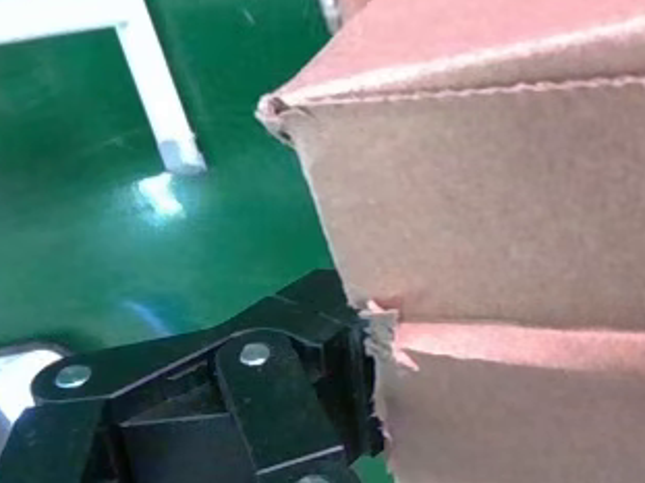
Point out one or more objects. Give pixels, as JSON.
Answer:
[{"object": "small box", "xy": [569, 303]}]

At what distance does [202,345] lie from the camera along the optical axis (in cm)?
13.0

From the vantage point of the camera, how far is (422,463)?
0.458 ft

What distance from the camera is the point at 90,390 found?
0.399 feet

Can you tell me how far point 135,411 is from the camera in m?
0.121

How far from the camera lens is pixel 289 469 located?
10.2 centimetres

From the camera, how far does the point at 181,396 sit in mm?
126
